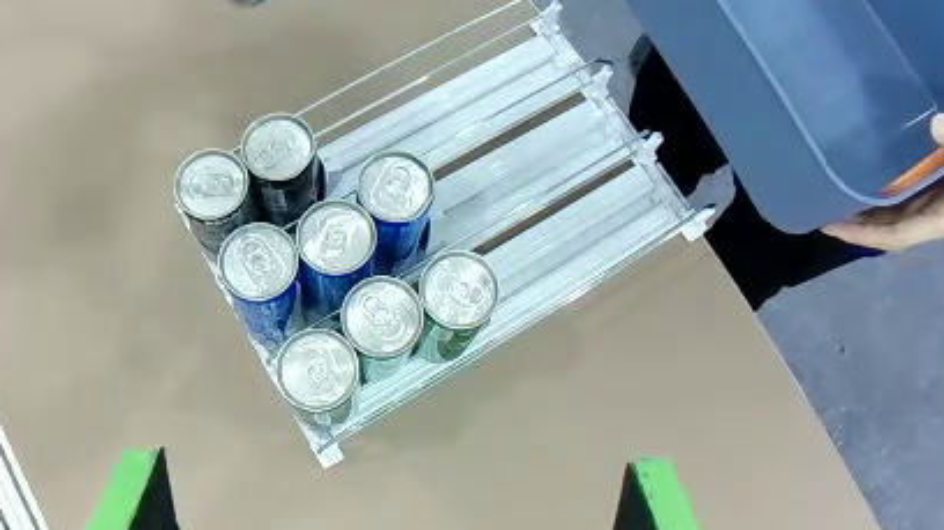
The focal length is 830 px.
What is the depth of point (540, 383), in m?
0.648
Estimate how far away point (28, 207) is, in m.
0.684
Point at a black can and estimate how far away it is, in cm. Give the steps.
Location: (281, 153)
Edges: (252, 180), (317, 155)
Span in pixels = √((317 − 252)² + (180 − 155)²) = 70 px
Physical span ≈ 4.8 cm
Distance = focal length × physical span / span in pixels = 830 × 4.8 / 70 = 56.9 cm
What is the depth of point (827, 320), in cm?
164.0
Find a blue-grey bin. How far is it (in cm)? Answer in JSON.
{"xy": [815, 24], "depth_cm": 52.2}
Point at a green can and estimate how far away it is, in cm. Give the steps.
Location: (456, 290)
Edges: (423, 306), (493, 309)
Span in pixels = √((493 − 423)² + (309 − 306)²) = 70 px
Physical span ≈ 4.4 cm
Distance = focal length × physical span / span in pixels = 830 × 4.4 / 70 = 52.2 cm
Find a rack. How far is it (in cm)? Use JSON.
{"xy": [554, 188], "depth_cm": 69.4}
